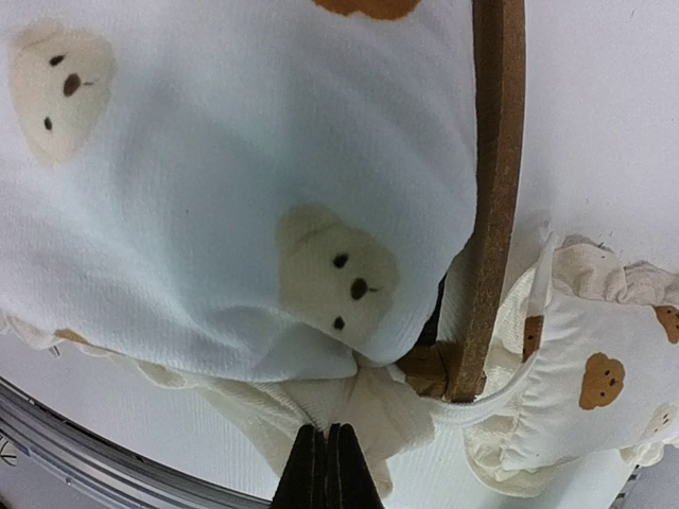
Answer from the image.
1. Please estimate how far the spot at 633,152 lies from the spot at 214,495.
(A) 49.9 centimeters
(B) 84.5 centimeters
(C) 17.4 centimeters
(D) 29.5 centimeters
(A) 49.9 centimeters
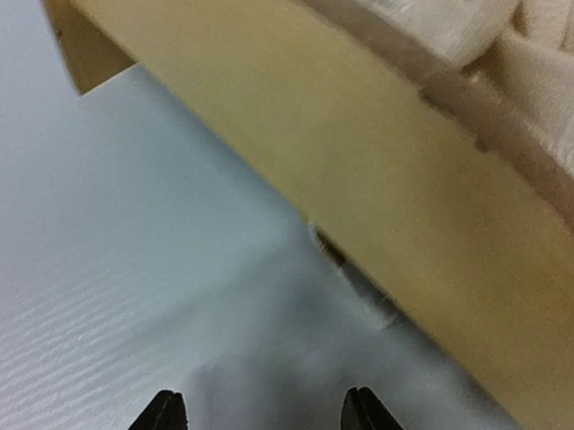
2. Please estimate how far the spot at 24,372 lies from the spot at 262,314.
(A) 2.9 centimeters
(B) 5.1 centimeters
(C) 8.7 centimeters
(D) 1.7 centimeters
(C) 8.7 centimeters
